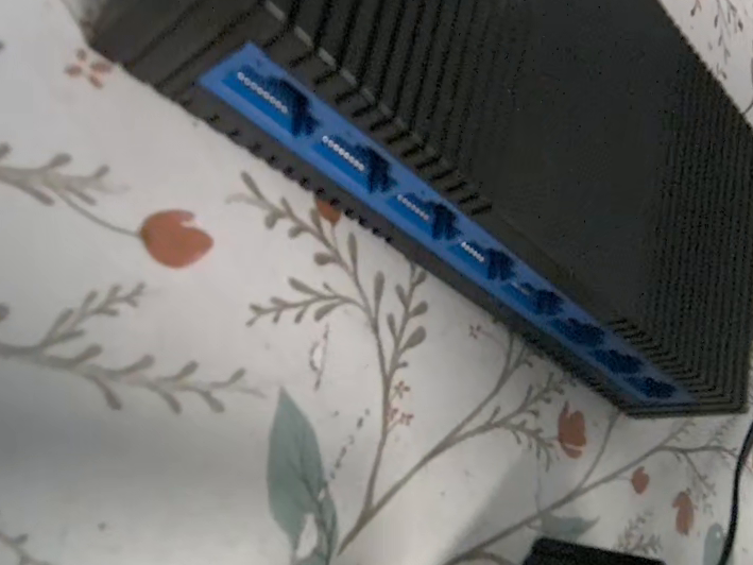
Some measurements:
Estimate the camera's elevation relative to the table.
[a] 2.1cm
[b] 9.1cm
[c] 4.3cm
b
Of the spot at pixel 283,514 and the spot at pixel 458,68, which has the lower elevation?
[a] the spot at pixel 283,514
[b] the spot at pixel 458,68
a
